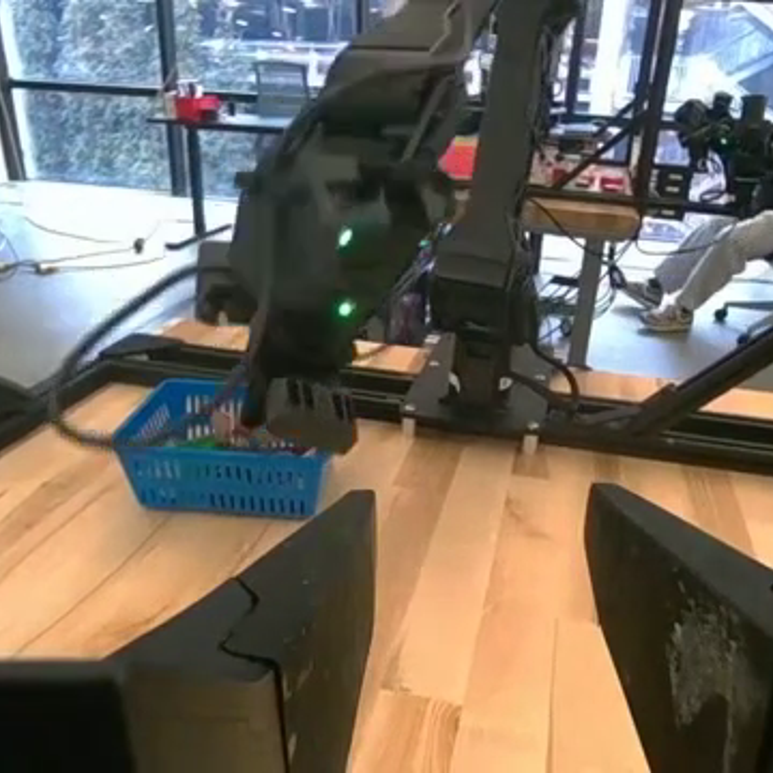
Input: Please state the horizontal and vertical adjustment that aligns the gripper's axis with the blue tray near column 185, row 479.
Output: The sideways and vertical offset from the gripper's axis to the blue tray near column 185, row 479 is 7.0 inches left and 6.5 inches down.
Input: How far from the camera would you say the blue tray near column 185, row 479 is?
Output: The blue tray near column 185, row 479 appears at a camera distance of 19.0 inches.
